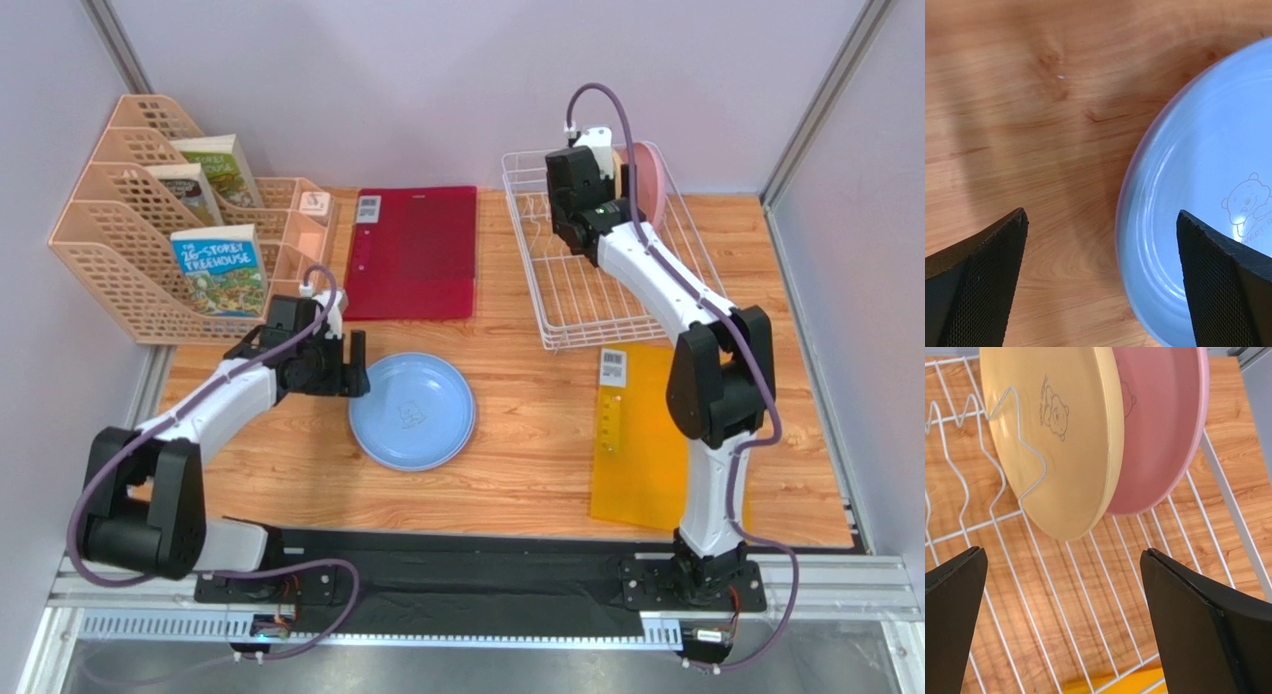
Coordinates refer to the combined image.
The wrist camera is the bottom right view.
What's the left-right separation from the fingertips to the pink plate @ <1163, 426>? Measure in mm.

73mm to the right

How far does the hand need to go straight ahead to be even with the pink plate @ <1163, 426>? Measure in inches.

4.3in

